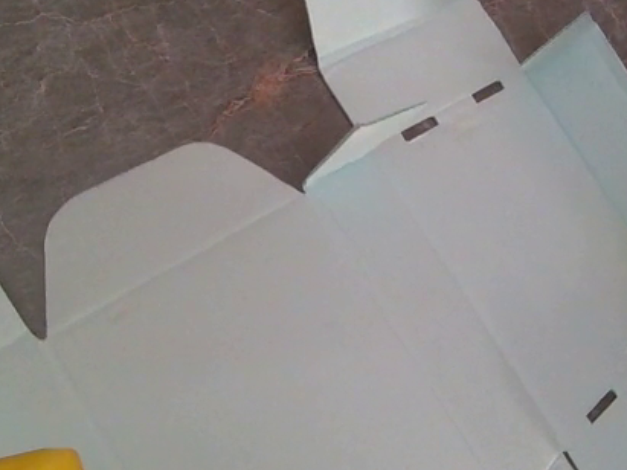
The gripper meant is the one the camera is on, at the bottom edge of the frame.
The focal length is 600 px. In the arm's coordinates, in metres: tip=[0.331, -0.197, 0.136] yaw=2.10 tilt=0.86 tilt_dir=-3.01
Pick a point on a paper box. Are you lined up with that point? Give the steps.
Paper box: at (311, 391)
Spot straight below the gripper: (234, 451)
Offset right in the image ≈ 0.026 m
Offset up in the image ≈ 0.021 m
Image right, in the arm's axes = (cos(yaw), sin(yaw)) = (cos(2.10), sin(2.10)) = (-0.505, 0.863)
Image up, in the arm's axes = (-sin(yaw), cos(yaw)) = (-0.863, -0.505)
Move = offset right · image right + offset up · image up = 0.026 · (-0.505, 0.863) + 0.021 · (-0.863, -0.505) = (-0.031, 0.012) m
Goal = tip + move = (0.331, -0.197) + (-0.031, 0.012) = (0.300, -0.185) m
Distance to move = √((-0.031)² + 0.012²) = 0.033 m
Lined up (within 0.02 m)? 0.033 ≥ 0.02, so no
